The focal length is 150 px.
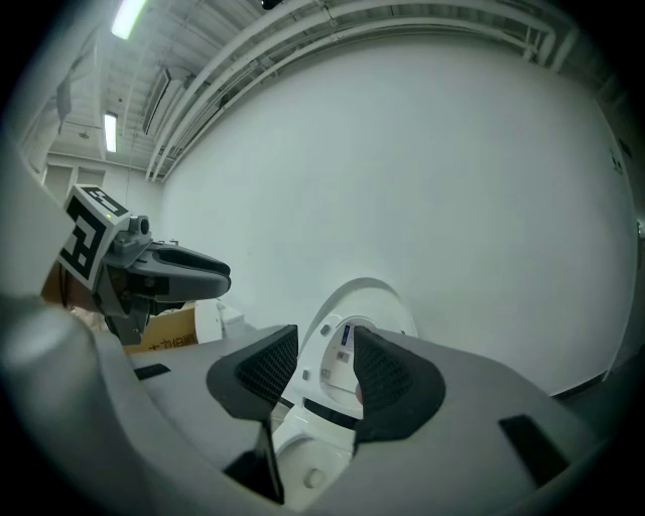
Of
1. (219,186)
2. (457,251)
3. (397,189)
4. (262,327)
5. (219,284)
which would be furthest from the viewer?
(219,186)

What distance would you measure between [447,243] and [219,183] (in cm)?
160.2

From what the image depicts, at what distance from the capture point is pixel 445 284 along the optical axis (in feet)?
1.530

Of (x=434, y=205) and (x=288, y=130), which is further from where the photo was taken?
(x=288, y=130)

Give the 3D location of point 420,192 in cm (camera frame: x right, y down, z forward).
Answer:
(36.6, -23.9, 50.4)

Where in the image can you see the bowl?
(313, 460)

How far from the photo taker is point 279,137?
2.652 ft

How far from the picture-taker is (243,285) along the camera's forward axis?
908 mm

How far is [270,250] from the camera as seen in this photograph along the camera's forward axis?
0.808 metres

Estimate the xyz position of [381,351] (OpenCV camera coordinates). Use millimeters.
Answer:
(28, 48, 67)

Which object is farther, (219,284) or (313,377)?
(313,377)

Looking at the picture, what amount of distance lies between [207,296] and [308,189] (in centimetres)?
69.2

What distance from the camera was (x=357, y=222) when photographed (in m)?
0.610

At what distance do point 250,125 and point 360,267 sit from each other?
1384 mm

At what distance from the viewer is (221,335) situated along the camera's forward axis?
2.130 feet

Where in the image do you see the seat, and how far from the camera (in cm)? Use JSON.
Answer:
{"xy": [347, 323], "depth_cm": 54.9}

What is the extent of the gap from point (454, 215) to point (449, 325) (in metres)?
0.411

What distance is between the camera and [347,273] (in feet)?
2.048

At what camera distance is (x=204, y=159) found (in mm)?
1305
